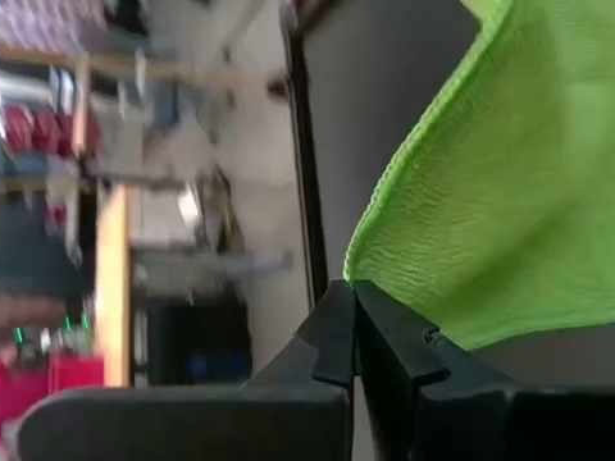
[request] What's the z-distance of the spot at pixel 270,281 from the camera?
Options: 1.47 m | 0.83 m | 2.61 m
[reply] 2.61 m
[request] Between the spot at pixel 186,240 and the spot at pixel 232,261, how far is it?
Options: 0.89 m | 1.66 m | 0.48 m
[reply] 0.89 m
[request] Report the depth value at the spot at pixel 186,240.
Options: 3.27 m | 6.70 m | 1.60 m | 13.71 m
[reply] 3.27 m
